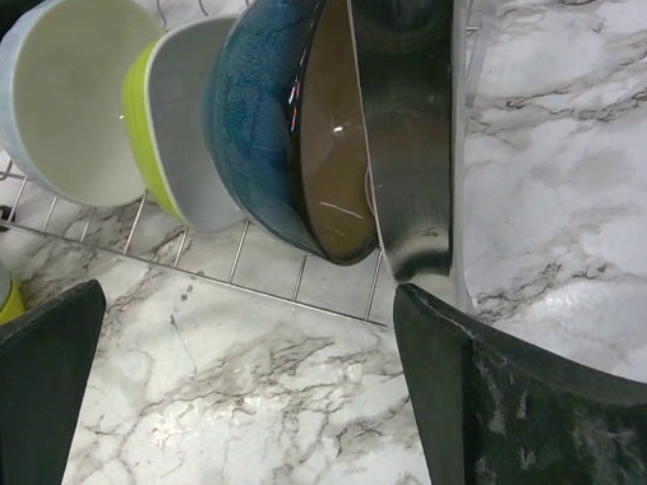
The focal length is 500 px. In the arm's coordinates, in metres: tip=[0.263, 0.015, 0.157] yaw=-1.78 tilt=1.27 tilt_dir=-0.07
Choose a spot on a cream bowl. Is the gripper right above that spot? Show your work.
Cream bowl: at (63, 60)
Where the gripper would land: (368, 352)
Error right in the picture ≈ -0.119 m
Error up in the picture ≈ 0.145 m
Picture right, in the arm's axes = (cos(yaw), sin(yaw)) = (cos(-1.78), sin(-1.78)) = (-0.208, -0.978)
Picture up, in the arm's axes = (-sin(yaw), cos(yaw)) = (0.978, -0.208)
Move = error right × picture right + error up × picture up = -0.119 × (-0.208, -0.978) + 0.145 × (0.978, -0.208) = (0.167, 0.086) m
New position = tip + move = (0.263, 0.015) + (0.167, 0.086) = (0.430, 0.101) m
Distance to move = √(0.167² + 0.086²) = 0.188 m
Lined up (within 0.02 m)? 0.188 ≥ 0.02, so no
